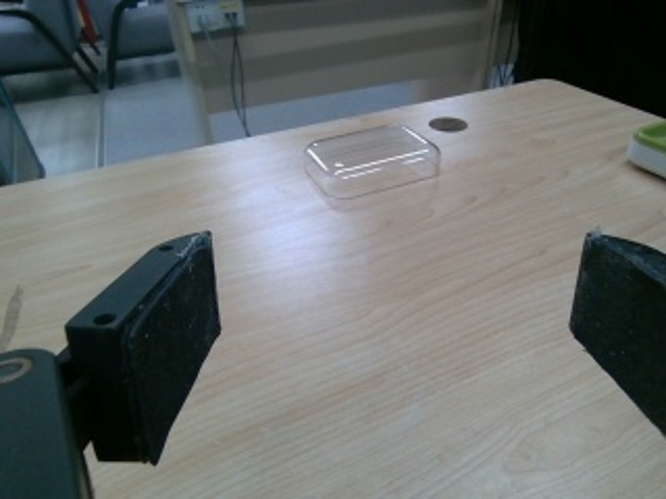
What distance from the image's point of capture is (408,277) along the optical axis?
1.188 ft

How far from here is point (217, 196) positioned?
1.594 ft

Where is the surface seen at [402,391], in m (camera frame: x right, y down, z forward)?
(0.043, 0.089, 0.279)

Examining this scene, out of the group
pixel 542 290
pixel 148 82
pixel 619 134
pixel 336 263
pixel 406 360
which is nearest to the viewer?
pixel 406 360

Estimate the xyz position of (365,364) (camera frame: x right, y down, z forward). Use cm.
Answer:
(2.1, 7.6, 29.8)

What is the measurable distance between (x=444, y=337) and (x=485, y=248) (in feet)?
0.36

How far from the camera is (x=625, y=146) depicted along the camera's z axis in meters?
0.51

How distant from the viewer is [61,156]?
2.03 meters

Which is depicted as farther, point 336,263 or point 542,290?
point 336,263

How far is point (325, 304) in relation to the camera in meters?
0.34

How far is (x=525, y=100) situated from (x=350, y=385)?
53.4 centimetres

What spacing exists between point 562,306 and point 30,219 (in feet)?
1.67

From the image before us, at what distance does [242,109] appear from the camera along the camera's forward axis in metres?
1.33

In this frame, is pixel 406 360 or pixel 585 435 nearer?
pixel 585 435

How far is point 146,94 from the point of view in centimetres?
262.0

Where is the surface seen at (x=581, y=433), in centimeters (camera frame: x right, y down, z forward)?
(14.0, 10.4, 24.7)

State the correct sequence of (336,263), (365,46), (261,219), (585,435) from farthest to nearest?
1. (365,46)
2. (261,219)
3. (336,263)
4. (585,435)

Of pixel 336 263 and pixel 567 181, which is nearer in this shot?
pixel 336 263

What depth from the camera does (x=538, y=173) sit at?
0.47m

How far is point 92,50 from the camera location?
2865 mm

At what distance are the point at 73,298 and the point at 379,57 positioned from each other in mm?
1238

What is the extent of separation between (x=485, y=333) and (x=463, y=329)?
0.051ft

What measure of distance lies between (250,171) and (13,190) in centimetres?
27.5
